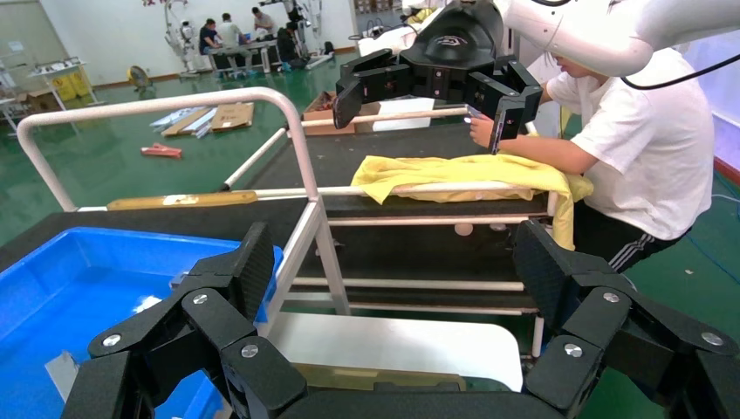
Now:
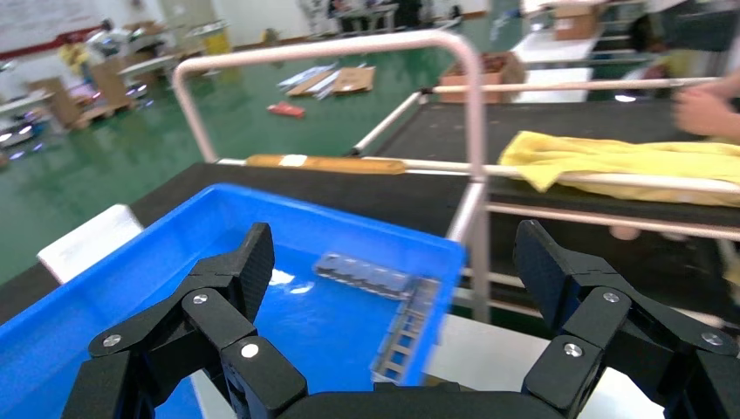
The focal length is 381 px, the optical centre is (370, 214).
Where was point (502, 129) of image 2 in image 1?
[356, 155]
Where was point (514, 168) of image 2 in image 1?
[358, 187]
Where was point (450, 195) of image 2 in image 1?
[289, 214]
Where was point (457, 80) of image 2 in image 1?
[318, 115]
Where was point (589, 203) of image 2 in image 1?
[419, 209]
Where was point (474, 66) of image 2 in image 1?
[292, 115]
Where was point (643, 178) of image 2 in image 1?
[452, 185]
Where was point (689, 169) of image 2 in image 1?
[481, 175]
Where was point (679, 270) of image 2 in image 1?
[502, 252]
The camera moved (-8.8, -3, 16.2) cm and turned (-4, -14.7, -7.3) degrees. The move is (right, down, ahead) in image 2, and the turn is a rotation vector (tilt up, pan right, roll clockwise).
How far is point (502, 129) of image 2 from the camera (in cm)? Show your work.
In image 1: (356, 155)
Lens distortion: small
With the camera's turn undone = (356, 155) rotated by (4, 14.7, 7.3) degrees = (465, 130)
Parallax in x = 465 − 502 = -37 px
Pixels from centre = 465 − 370 = 95 px
Depth = (focal length × move right − pixels from centre × move ahead) / parallax = (381 × (-8.8) − 95 × 16.2) / (-37) = (-3352.8 − 1539) / (-37) = -4891.8 / (-37) = 132.2 cm
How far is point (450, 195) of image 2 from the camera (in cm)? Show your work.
In image 1: (289, 214)
Lens distortion: small
With the camera's turn undone = (289, 214) rotated by (4, 14.7, 7.3) degrees = (390, 184)
Parallax in x = 390 − 450 = -60 px
Pixels from centre = 390 − 370 = 20 px
Depth = (focal length × move right − pixels from centre × move ahead) / parallax = (381 × (-8.8) − 20 × 16.2) / (-60) = (-3352.8 − 324) / (-60) = -3676.8 / (-60) = 61.3 cm
